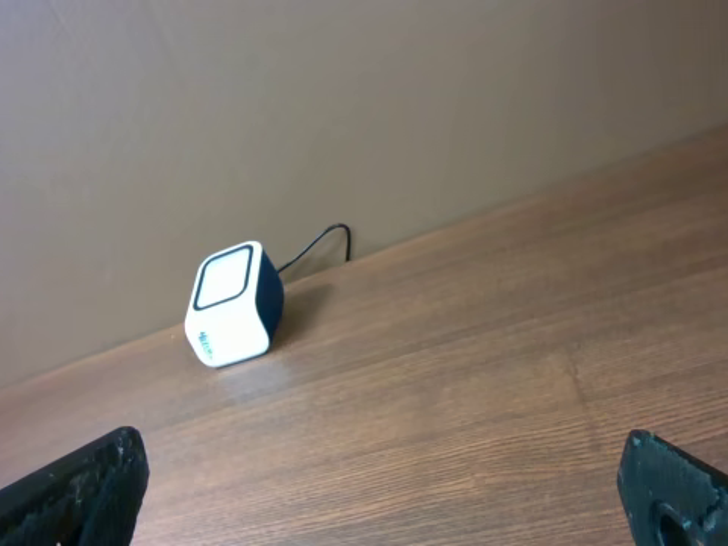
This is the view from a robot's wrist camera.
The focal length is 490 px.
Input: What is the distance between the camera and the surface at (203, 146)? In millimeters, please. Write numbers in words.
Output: five hundred ninety-five millimetres
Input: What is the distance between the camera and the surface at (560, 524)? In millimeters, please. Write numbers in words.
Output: two hundred forty-nine millimetres
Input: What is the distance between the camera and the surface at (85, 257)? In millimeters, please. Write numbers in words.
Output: six hundred seventy-six millimetres
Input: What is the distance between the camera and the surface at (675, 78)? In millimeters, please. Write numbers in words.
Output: five hundred twenty-two millimetres
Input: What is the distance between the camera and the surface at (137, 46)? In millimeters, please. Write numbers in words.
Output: five hundred forty-five millimetres
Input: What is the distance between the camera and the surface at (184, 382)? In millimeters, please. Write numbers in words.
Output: five hundred fifty millimetres
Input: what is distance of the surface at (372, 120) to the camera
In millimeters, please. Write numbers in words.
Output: five hundred sixty-seven millimetres
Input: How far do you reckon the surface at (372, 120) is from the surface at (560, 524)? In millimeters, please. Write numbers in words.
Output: four hundred fifty-one millimetres
